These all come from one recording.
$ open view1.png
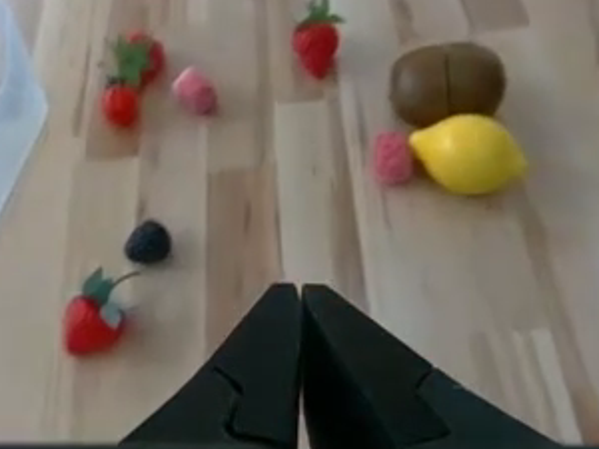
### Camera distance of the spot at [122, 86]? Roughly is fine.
42 cm

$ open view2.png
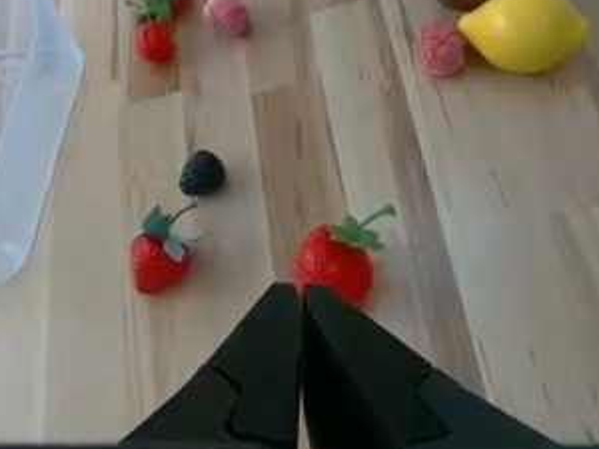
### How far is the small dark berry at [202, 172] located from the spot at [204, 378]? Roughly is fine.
28 cm

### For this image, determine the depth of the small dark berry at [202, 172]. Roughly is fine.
35 cm

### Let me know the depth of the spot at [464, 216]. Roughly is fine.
32 cm

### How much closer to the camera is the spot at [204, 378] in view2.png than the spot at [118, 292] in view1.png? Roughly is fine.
28 cm

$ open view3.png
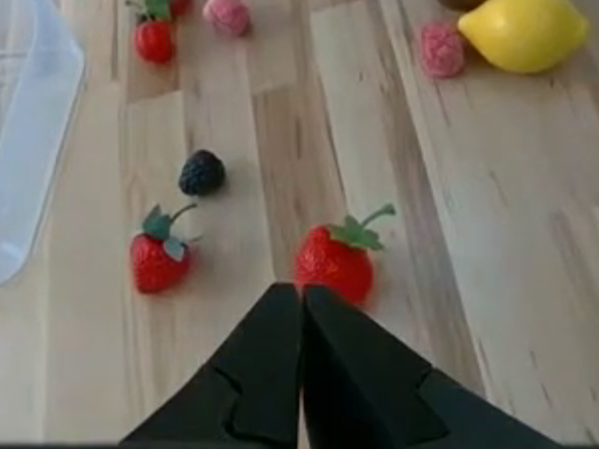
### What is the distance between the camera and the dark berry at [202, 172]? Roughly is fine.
35 cm

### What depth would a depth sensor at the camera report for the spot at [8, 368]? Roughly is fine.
34 cm

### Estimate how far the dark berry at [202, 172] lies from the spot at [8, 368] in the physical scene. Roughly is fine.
15 cm

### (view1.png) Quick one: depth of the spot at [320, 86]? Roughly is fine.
42 cm

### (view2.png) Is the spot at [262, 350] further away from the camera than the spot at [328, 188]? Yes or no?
no

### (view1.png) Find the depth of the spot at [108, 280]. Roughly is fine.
33 cm

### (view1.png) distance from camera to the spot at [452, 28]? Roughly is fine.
43 cm

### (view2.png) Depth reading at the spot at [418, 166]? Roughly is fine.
33 cm

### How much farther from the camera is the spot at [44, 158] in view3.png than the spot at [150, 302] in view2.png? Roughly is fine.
6 cm

